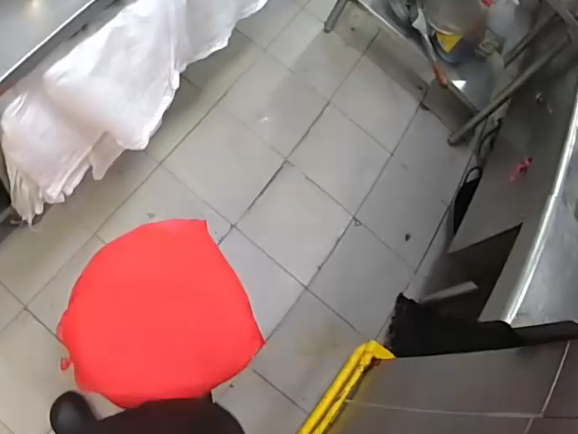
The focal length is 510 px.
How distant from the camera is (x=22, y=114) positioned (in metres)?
0.757

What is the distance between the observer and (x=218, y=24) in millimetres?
1234

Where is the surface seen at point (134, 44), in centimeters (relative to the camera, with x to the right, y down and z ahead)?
(-28.9, -33.5, 91.8)

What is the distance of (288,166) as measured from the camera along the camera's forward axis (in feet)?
5.534

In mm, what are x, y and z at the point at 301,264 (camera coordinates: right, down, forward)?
(42, 149, 1610)

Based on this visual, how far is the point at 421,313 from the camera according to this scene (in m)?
1.662

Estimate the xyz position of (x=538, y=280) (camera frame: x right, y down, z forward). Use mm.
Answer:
(524, 136, 956)

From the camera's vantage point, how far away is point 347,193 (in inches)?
68.29

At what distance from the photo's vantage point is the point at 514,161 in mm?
1321

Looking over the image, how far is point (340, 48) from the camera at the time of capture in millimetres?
1894

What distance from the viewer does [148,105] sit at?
1.039 meters

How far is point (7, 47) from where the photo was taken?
0.651 meters
